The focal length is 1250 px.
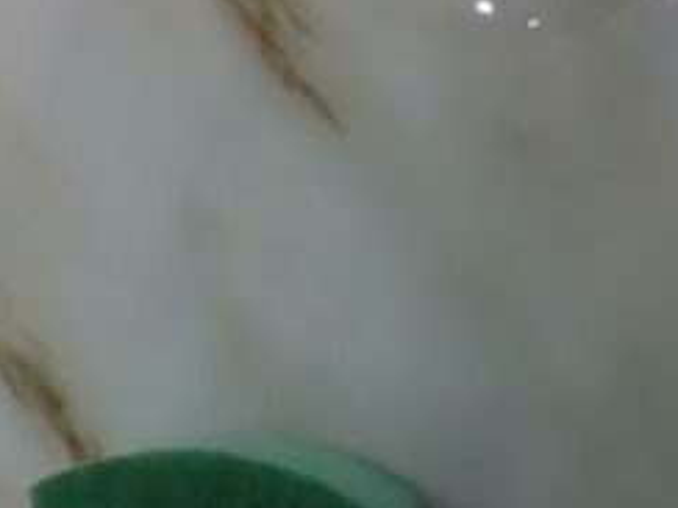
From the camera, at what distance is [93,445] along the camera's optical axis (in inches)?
11.05

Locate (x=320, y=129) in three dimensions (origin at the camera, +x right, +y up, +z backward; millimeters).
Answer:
(-4, 28, -279)

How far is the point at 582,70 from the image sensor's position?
0.275 m

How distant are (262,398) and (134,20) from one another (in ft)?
0.293

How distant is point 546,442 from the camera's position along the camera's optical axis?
27.4cm

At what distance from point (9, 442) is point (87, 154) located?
0.222 ft

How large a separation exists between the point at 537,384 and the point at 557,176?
46mm

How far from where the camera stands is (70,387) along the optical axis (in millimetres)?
281

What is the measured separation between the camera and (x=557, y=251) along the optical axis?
27.5cm

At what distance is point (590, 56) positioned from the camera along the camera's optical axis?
0.275 metres

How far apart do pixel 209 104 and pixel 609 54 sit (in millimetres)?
88

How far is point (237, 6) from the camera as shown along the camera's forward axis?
0.281m

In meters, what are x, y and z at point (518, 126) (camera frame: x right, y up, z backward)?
(0.039, 0.028, -0.276)

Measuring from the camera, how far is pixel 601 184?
274 millimetres

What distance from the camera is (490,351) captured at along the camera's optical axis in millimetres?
275

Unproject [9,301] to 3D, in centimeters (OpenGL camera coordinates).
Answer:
(-7.5, -1.1, -28.3)

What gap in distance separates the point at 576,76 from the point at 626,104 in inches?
0.49
